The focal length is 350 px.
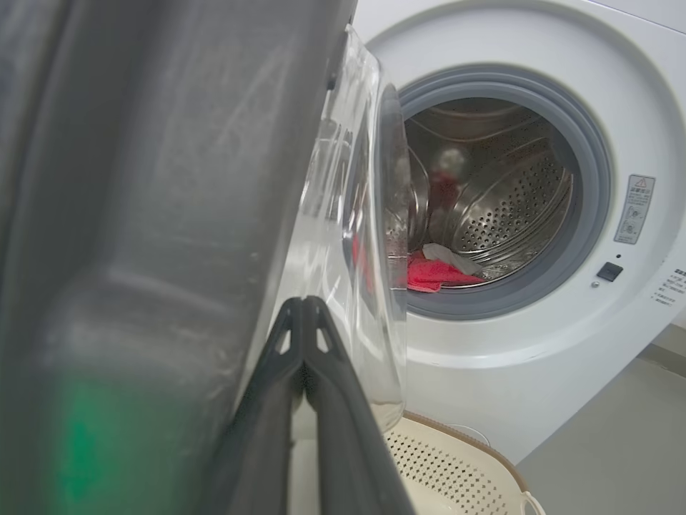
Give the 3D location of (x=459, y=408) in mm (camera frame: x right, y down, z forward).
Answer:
(189, 248, 591)

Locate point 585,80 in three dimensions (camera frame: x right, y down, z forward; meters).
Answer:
(0.250, -0.182, 0.370)

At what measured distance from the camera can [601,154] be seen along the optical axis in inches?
15.68

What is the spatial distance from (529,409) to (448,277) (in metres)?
0.231

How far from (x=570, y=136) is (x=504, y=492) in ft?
1.700

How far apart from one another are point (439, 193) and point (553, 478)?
618 mm

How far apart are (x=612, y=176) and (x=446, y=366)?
1.088ft

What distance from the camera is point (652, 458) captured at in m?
0.860

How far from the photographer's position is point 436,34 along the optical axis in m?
0.376

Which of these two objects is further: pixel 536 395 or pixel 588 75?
pixel 536 395

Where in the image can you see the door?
(160, 191)

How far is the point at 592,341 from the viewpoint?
0.485 metres

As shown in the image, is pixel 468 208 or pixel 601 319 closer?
pixel 601 319

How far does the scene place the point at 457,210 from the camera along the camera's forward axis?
77.2 centimetres

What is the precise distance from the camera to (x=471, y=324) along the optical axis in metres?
0.538

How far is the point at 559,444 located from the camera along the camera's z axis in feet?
2.627

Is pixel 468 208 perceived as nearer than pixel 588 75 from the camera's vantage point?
No

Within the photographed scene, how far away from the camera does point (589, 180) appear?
0.414 meters
